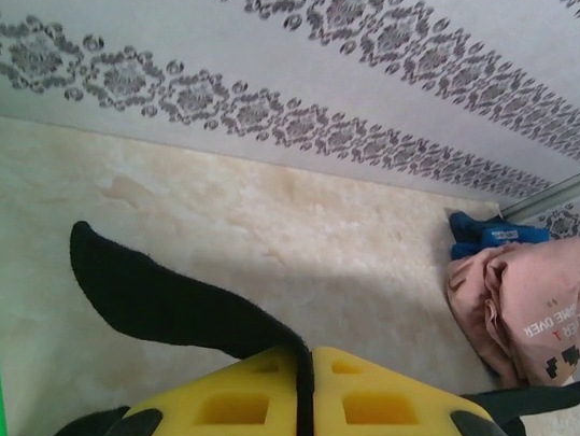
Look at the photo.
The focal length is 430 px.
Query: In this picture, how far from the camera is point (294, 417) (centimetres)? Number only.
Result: 6.4
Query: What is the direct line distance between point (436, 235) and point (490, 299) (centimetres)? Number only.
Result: 12.5
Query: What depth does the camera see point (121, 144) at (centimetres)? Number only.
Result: 38.7
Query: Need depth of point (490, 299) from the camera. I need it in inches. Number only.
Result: 22.7
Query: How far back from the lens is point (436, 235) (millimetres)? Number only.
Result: 651
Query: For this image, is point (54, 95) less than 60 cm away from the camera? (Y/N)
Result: Y
